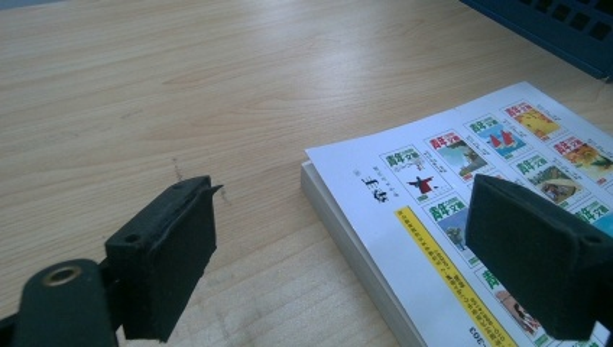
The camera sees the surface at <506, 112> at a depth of 20.4 cm.
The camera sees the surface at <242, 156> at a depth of 19.8 cm.
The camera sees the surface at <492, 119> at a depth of 19.9 cm.
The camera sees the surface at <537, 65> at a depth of 27.2 cm.
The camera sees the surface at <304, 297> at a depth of 14.6 cm.
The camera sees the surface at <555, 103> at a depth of 21.2 cm.
